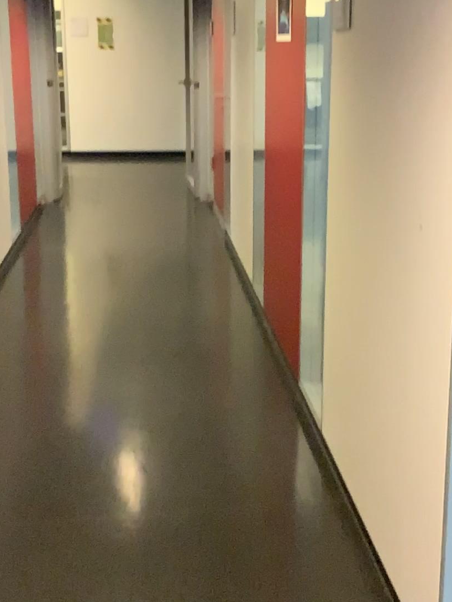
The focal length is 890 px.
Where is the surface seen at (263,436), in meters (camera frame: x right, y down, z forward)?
(0.14, 0.50, 3.31)

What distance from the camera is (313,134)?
3.51 m

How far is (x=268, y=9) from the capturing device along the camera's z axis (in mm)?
3728

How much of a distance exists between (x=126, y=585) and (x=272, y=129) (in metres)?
2.06

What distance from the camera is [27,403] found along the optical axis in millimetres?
3597

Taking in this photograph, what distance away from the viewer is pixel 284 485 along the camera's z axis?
2944mm

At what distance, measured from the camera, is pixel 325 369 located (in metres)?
3.16

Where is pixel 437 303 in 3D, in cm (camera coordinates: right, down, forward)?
(47, 1, 194)

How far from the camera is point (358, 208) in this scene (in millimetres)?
2593

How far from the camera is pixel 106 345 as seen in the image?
14.0ft

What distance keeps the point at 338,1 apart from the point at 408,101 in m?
0.79

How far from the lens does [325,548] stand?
2.59 meters

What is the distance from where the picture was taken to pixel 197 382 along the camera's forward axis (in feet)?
12.6

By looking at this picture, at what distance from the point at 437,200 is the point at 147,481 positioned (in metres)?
1.54

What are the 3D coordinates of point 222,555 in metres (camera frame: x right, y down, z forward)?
(-0.01, 0.72, 2.57)

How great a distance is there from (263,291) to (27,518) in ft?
5.62
